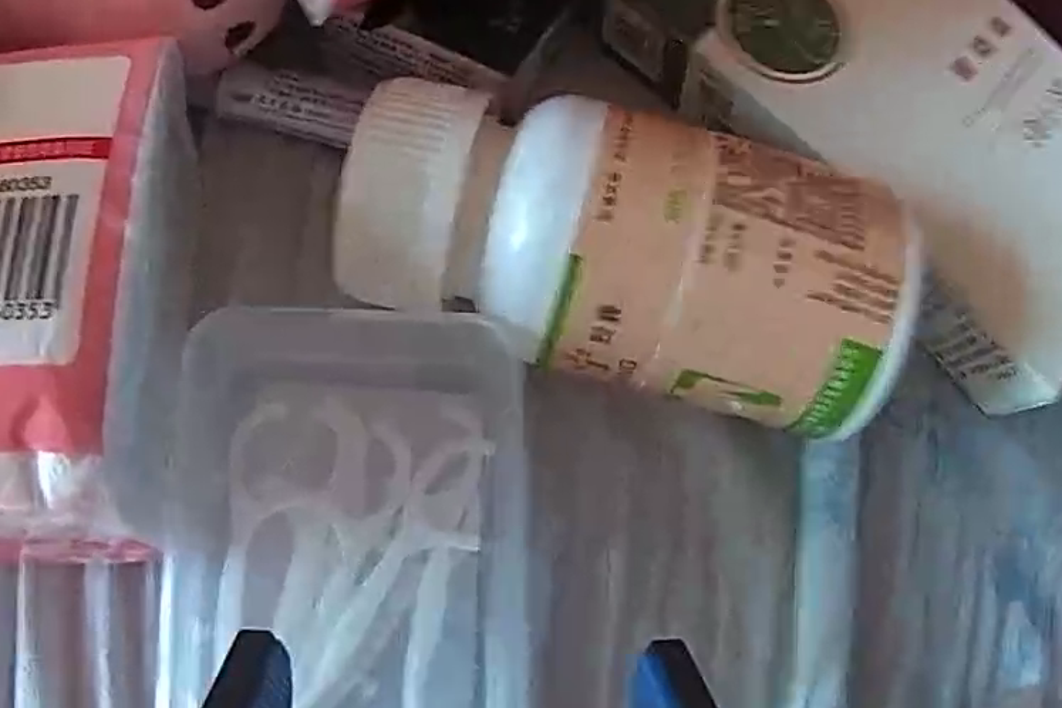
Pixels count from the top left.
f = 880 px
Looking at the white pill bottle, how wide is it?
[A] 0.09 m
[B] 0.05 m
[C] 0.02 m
[B] 0.05 m
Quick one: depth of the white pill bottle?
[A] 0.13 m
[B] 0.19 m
[A] 0.13 m
